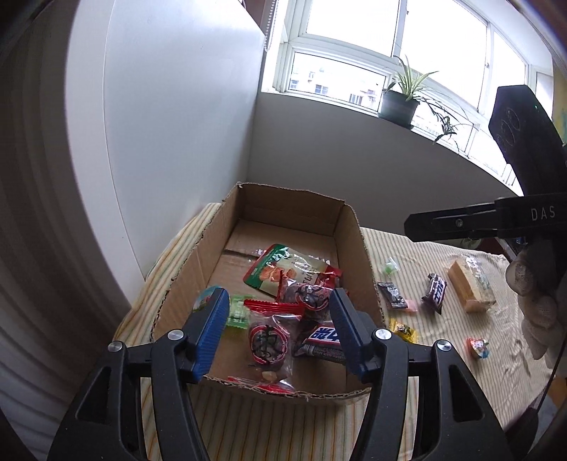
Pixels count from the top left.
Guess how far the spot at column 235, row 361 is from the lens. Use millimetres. around 165 mm
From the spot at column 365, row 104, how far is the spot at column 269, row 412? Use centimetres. around 162.2 cm
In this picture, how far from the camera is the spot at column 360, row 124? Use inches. around 24.7 in
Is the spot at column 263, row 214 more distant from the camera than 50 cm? no
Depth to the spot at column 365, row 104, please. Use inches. around 48.1 in
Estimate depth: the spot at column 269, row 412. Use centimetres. around 13.5 cm
